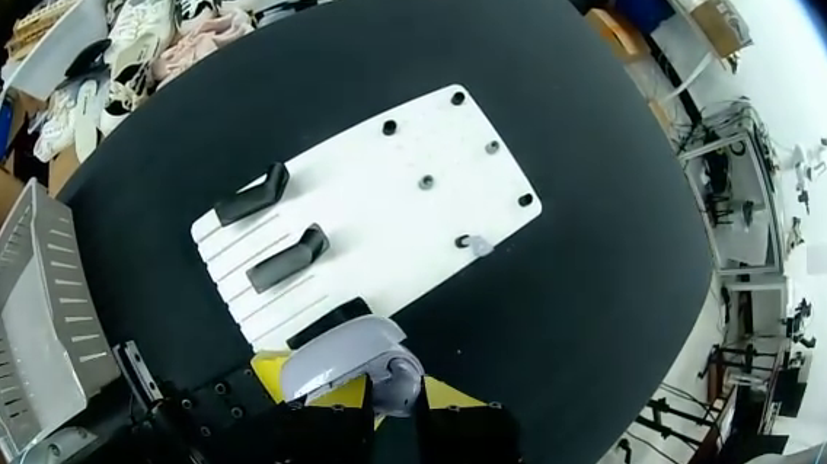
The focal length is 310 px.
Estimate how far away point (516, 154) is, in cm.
29.0
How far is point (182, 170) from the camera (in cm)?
23.6
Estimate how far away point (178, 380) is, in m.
0.223
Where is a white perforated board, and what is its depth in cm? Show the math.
Position in the image: (392, 230)
Edge pixels: (316, 146), (412, 299)
Size in pixels = sqrt((412 - 316)^2 + (299 - 146)^2) = 181 px
True size ≈ 15.7 cm
Distance from the camera = focal length * true size / size in pixels = 310 * 15.7 / 181 = 26.9 cm
